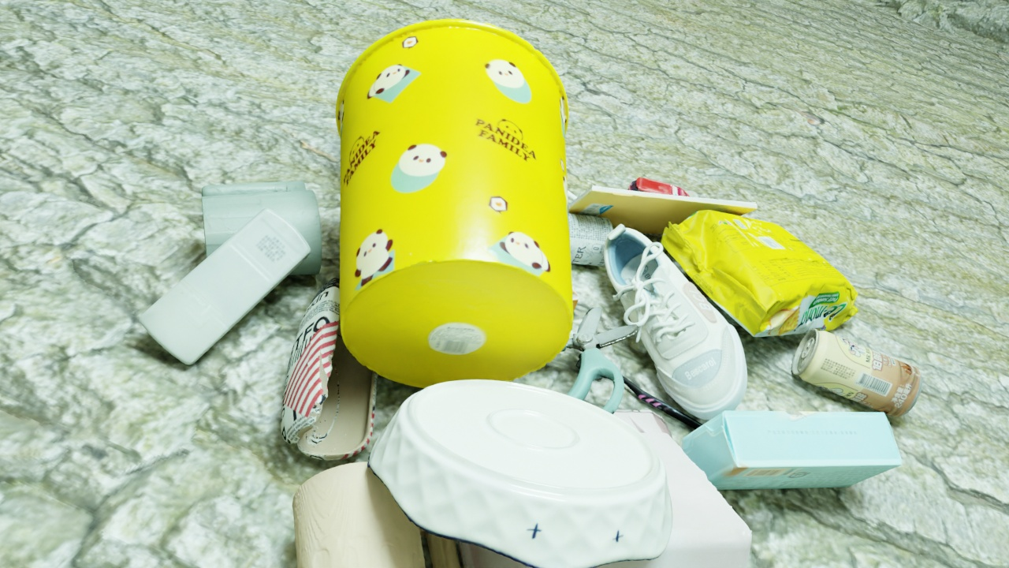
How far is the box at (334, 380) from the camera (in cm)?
61.1
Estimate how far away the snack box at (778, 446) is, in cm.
64.3
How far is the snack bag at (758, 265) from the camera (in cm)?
82.4
